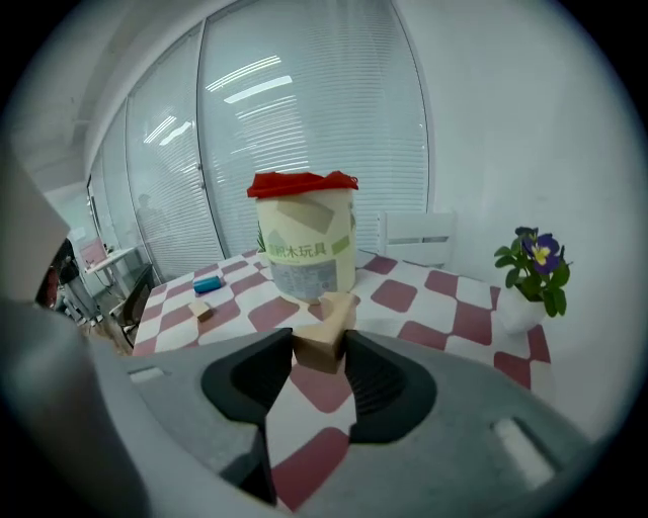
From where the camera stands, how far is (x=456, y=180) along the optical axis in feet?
1.586

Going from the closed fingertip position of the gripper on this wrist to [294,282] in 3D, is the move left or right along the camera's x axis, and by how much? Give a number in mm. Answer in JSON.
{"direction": "left", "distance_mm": 39}

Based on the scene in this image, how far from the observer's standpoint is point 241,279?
1.202ft

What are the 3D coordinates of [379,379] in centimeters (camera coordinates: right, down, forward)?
(2.9, 6.4, 6.4)

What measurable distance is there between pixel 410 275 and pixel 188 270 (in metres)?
1.397

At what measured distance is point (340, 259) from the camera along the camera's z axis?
24.5 centimetres

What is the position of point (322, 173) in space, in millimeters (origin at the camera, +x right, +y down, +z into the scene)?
(2, -350, 605)

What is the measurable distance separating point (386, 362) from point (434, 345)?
0.546 feet

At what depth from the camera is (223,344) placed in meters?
0.068

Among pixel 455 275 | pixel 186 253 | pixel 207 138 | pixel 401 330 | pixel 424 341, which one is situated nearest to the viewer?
pixel 424 341

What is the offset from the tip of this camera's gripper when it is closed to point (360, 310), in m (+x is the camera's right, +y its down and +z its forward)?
(0.071, 0.037, 0.135)

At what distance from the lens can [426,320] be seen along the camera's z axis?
19.8 cm

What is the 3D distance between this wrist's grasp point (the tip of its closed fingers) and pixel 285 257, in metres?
0.143

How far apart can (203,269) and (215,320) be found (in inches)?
11.87

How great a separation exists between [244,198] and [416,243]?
84.1 centimetres

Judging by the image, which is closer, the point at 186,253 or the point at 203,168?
the point at 203,168

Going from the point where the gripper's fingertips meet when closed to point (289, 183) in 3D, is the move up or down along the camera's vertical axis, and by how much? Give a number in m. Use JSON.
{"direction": "up", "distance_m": 0.143}

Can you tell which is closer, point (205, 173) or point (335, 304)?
point (335, 304)

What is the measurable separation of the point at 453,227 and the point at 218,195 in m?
1.177

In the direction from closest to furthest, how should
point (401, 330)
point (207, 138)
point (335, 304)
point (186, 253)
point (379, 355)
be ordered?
1. point (379, 355)
2. point (335, 304)
3. point (401, 330)
4. point (207, 138)
5. point (186, 253)

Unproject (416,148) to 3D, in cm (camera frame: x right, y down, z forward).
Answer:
(38.7, -44.1, 49.3)

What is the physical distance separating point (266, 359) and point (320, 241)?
0.168 m

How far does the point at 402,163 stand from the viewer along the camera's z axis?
532 millimetres

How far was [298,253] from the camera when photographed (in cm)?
22.3

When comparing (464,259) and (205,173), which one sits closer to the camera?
(464,259)

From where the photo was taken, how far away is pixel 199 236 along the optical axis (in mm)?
818

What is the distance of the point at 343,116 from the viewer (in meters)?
0.491
